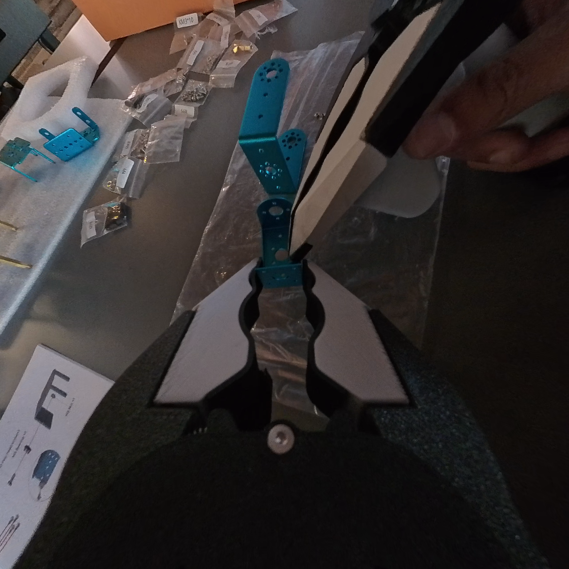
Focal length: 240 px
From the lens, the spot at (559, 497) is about 10.8 cm away.
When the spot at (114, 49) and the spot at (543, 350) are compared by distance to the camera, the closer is the spot at (543, 350).
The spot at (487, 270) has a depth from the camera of 14.1 cm.
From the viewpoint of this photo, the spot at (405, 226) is 16.1 cm away.
